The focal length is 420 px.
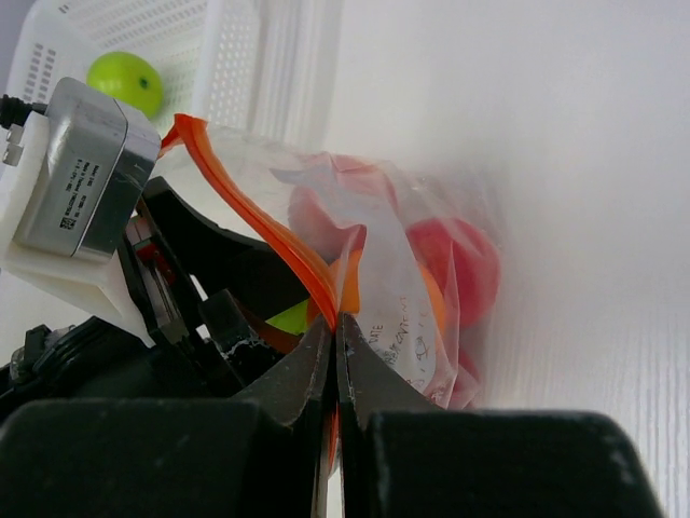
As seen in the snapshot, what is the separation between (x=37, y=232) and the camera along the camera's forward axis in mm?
118

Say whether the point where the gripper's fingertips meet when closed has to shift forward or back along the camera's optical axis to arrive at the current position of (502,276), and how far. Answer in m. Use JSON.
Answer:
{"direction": "forward", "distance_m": 0.163}

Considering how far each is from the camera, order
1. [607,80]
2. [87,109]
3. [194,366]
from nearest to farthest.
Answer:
[87,109] < [194,366] < [607,80]

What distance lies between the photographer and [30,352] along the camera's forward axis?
0.535 feet

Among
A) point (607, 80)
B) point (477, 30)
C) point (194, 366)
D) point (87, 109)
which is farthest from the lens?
point (477, 30)

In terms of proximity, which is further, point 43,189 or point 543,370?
point 543,370

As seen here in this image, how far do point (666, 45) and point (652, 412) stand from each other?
247 mm

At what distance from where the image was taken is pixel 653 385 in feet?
0.850

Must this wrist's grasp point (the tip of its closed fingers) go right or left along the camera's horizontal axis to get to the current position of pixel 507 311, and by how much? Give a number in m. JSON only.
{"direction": "right", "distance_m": 0.122}

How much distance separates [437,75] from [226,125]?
20.3 cm

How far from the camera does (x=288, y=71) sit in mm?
450

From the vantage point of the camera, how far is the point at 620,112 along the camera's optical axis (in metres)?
0.296

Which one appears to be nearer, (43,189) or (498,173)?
(43,189)

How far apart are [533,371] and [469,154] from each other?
0.173 meters

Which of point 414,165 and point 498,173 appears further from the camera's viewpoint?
point 414,165

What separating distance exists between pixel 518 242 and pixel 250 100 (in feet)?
1.048

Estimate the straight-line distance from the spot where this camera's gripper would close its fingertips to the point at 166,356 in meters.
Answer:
0.061

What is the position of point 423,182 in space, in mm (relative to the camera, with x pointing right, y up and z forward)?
(66, 67, 355)

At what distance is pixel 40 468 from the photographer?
3.0cm

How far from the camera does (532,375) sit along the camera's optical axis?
292mm

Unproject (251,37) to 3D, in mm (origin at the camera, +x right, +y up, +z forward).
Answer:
(-102, 246, 457)

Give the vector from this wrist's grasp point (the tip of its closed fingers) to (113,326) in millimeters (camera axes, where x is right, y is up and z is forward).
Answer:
(-84, -4, 10)

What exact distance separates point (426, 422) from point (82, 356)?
0.528 ft

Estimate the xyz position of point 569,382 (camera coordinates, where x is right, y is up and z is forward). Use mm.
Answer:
(150, -80, 280)

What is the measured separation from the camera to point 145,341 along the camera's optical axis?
0.495ft

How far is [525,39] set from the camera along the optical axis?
0.337 metres

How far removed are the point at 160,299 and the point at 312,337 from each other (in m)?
0.066
